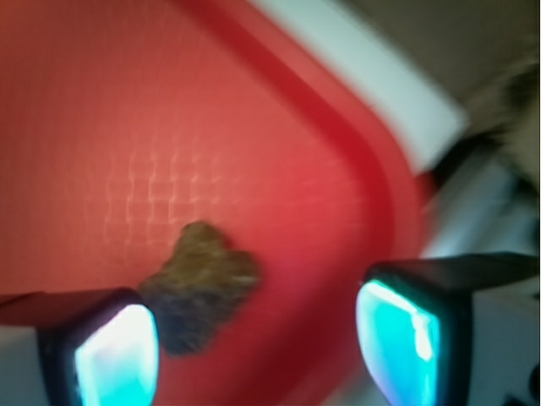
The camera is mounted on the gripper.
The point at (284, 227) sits 12 centimeters from the camera.
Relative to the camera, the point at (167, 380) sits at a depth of 11 centimeters.
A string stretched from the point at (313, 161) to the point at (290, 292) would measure 6 centimeters.
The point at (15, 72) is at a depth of 12 centimeters.
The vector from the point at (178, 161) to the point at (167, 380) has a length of 9 centimeters.
